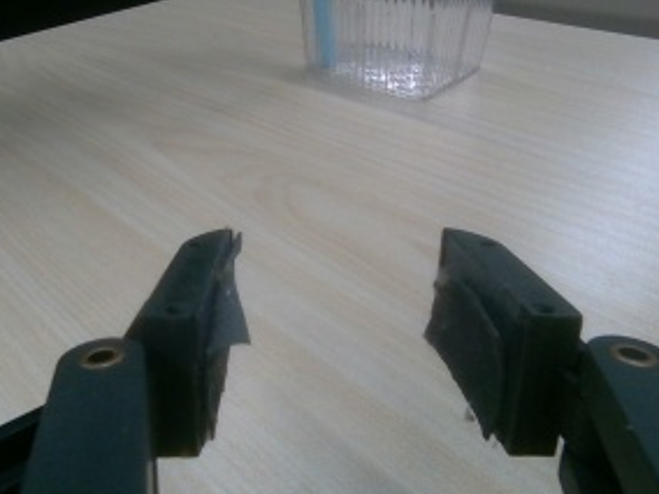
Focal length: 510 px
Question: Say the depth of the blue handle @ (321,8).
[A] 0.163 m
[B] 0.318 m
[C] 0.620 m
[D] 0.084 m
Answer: [B]

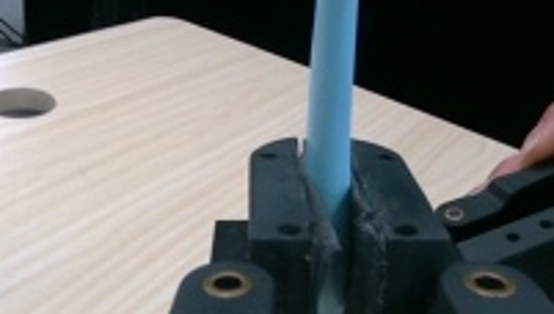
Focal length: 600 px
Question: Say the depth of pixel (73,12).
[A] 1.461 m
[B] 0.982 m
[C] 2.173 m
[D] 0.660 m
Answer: [A]

